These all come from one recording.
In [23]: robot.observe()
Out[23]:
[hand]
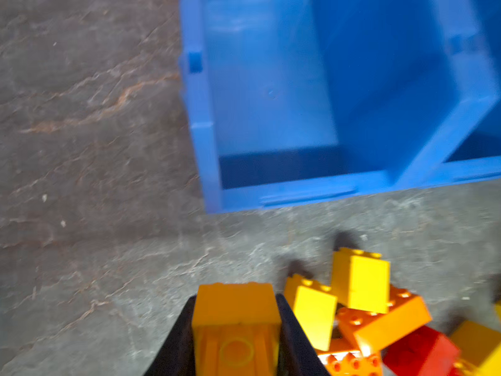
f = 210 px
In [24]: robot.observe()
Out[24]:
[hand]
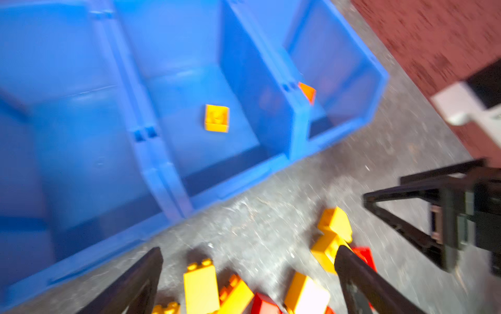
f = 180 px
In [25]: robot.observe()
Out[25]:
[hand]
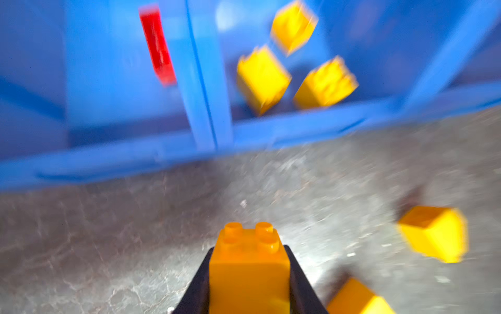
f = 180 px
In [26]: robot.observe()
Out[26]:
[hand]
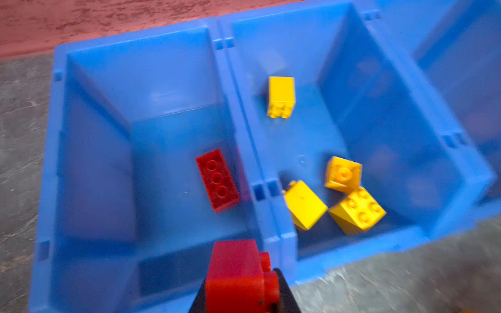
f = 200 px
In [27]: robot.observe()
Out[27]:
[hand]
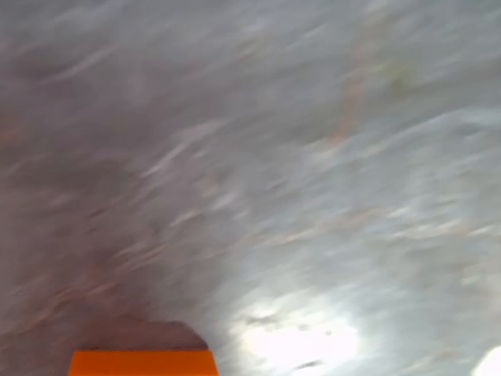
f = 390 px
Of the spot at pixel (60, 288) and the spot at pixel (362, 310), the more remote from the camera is the spot at pixel (362, 310).
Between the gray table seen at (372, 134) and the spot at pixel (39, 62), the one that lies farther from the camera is the gray table seen at (372, 134).
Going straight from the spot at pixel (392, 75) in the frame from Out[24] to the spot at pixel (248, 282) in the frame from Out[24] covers 52.4cm.
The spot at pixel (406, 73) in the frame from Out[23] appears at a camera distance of 14.4cm.
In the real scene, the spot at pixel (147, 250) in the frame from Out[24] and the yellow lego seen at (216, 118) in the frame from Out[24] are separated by 18.7cm, point to point.
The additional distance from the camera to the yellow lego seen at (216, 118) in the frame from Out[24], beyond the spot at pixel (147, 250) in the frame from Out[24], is 5.9cm.
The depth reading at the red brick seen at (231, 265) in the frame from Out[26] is 8.2cm.
